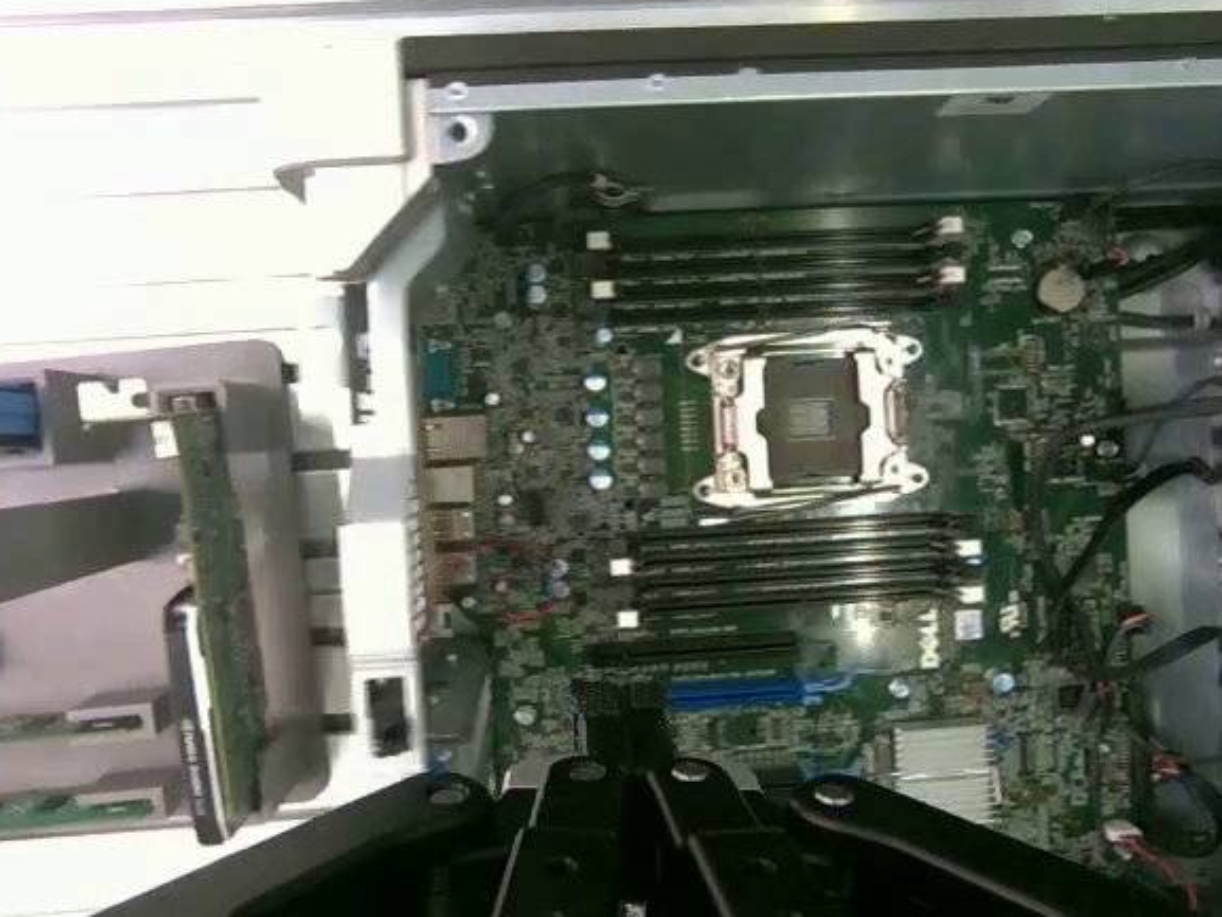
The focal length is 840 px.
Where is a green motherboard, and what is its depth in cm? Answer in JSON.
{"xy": [574, 426], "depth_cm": 35.7}
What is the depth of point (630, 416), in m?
0.357
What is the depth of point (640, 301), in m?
0.354
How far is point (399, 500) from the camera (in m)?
0.211
